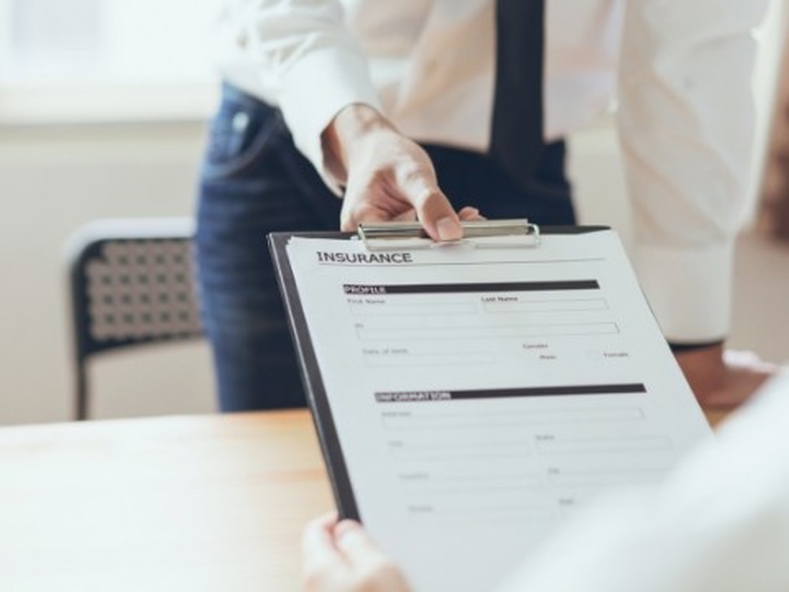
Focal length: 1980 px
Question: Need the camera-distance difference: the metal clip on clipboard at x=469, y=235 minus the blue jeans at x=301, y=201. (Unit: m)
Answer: -0.41 m

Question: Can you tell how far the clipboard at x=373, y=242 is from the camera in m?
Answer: 1.37 m

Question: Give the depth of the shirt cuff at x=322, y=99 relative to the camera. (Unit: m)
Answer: 1.59 m

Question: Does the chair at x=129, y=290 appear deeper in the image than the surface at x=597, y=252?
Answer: yes

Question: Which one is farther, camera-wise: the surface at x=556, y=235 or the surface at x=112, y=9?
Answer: the surface at x=112, y=9

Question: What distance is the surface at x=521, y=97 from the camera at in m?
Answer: 1.69 m

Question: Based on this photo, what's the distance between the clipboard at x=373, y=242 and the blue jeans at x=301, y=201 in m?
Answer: 0.44 m

